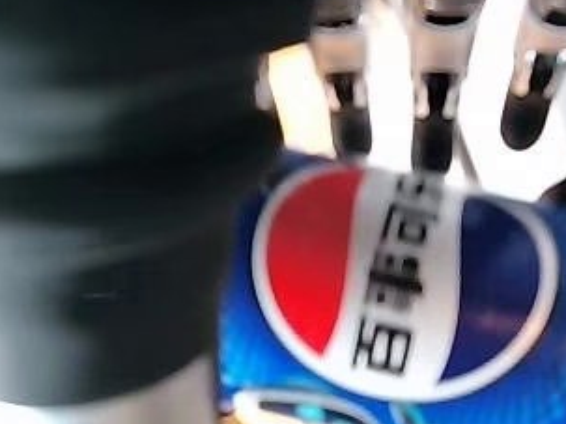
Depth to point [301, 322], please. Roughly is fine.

approximately 10 cm

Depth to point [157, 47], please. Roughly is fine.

approximately 5 cm

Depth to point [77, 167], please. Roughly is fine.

approximately 5 cm

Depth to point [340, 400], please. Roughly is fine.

approximately 10 cm

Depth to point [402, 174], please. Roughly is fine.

approximately 11 cm

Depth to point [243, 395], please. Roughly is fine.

approximately 10 cm

